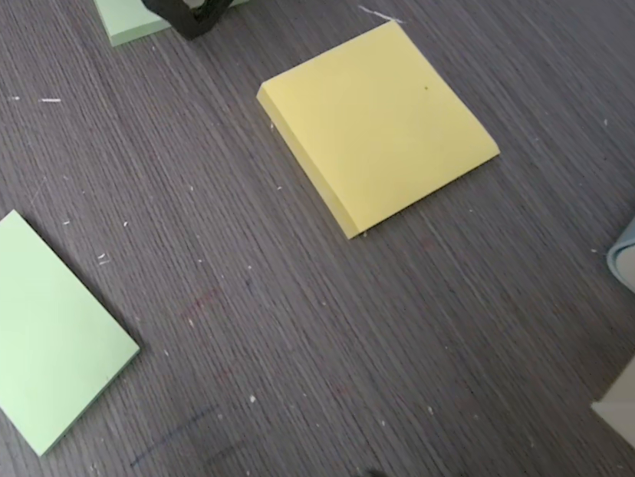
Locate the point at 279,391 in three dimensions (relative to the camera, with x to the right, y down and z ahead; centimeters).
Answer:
(-1.7, 5.6, 21.3)

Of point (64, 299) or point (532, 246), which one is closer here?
point (64, 299)

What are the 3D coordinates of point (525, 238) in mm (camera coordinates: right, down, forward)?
(84, -1, 266)

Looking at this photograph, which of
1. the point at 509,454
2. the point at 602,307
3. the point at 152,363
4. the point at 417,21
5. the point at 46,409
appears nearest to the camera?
the point at 46,409

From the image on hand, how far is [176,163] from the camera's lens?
0.748ft

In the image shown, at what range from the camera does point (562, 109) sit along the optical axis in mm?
294

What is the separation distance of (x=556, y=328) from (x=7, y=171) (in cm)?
24.1

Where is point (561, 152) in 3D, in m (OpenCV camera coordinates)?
(0.105, -0.038, 0.286)

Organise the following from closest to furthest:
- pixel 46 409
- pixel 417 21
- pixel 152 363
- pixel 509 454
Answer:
1. pixel 46 409
2. pixel 152 363
3. pixel 509 454
4. pixel 417 21

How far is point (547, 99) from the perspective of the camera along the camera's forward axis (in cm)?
29.4

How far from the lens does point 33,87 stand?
8.54 inches

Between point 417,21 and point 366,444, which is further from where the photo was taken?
point 417,21

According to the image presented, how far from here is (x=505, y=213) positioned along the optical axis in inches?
10.53

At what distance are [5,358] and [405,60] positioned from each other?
21.7cm

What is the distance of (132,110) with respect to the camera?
0.229 meters

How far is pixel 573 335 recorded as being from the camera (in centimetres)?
25.7

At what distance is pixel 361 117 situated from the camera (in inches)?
9.78

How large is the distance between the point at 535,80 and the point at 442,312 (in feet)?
0.413

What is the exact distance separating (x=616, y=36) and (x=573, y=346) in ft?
0.516

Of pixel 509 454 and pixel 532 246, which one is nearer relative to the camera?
pixel 509 454

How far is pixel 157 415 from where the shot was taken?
0.641 ft

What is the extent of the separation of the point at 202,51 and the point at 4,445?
7.38 inches

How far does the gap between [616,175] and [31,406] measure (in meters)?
0.274
